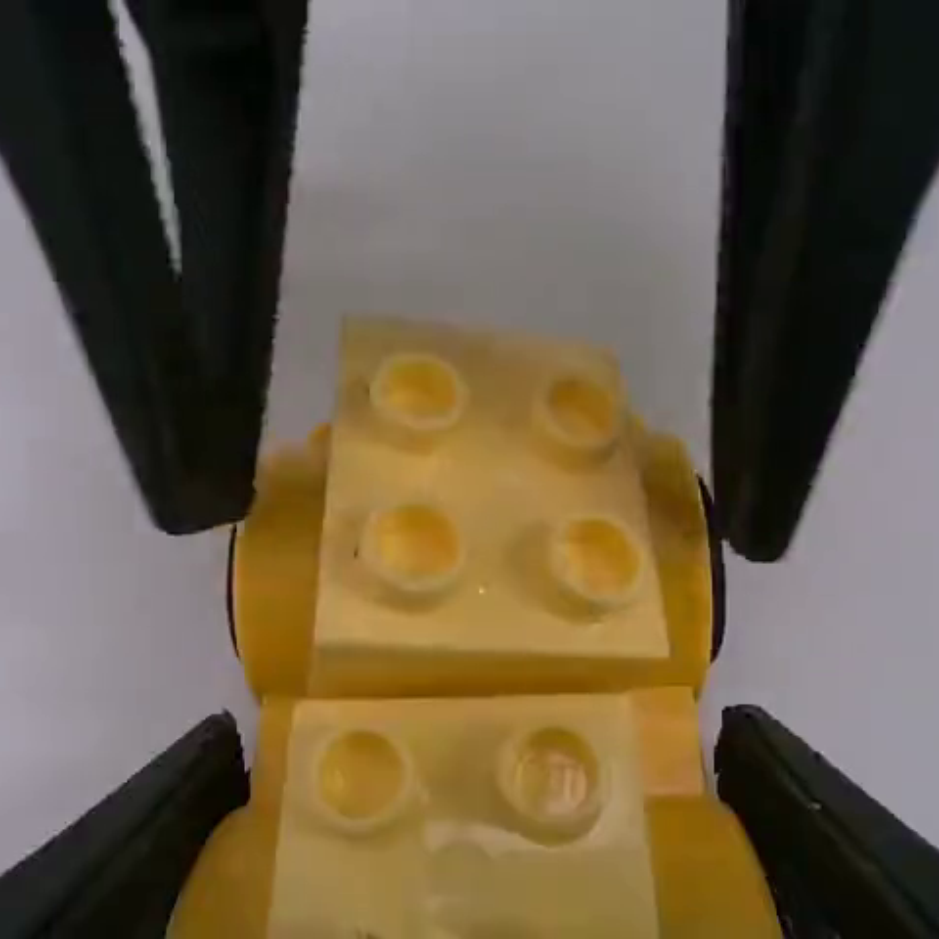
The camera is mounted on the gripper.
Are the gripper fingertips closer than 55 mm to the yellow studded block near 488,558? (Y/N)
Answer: Y.
